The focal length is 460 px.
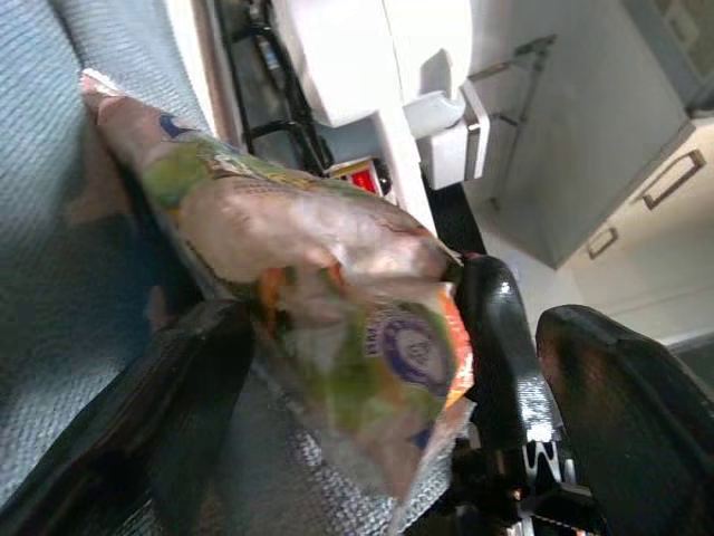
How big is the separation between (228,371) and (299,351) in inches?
0.59

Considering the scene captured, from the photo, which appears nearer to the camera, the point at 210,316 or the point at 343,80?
the point at 210,316

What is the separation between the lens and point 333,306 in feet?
0.311

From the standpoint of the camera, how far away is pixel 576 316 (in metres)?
0.088

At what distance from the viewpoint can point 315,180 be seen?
0.393 feet

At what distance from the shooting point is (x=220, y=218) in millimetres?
101

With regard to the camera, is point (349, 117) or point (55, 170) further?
point (349, 117)

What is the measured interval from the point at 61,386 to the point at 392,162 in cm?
43.3

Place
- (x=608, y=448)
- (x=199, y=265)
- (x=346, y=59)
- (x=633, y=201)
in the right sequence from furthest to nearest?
(x=633, y=201) → (x=346, y=59) → (x=199, y=265) → (x=608, y=448)

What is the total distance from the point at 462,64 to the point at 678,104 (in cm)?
51.8

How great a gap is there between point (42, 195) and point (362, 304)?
68 mm

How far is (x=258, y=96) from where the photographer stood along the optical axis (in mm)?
350

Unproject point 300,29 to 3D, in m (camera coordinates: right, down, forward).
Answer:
(-0.049, -0.196, 0.373)

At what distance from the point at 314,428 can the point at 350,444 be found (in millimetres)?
10

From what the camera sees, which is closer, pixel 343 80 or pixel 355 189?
pixel 355 189

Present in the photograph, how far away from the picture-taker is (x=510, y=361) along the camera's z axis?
14.3 cm

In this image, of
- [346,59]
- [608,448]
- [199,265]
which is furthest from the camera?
[346,59]

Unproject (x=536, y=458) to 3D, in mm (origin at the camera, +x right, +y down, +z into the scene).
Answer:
(59, 64, 152)

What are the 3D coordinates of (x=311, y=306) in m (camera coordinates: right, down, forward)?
(-0.010, 0.008, 0.096)

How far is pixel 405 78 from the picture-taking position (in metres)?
0.428

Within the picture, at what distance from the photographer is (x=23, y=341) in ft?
0.258

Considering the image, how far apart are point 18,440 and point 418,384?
6.9 centimetres

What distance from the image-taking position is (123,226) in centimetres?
11.3
